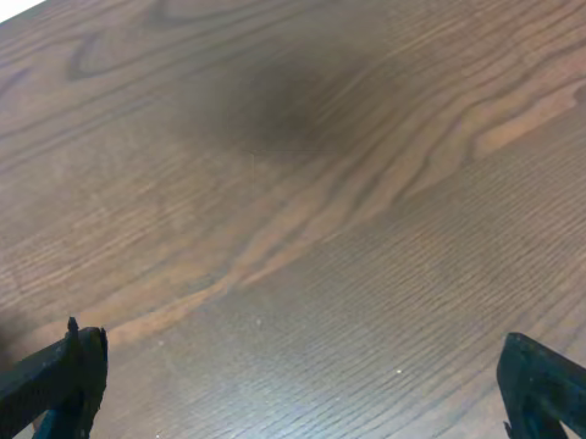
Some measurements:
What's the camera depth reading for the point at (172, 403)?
From where the picture was taken, the point at (172, 403) is about 30.9 cm away.

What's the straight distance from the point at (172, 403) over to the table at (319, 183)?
Straight-line distance, the point at (172, 403) to the table at (319, 183): 21.0 cm.

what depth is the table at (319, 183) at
The distance between the lens and the table at (319, 183) is 33.4 cm.

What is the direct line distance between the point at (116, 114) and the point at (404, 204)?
From the point at (116, 114) to the point at (404, 204) it is 27.0 cm.

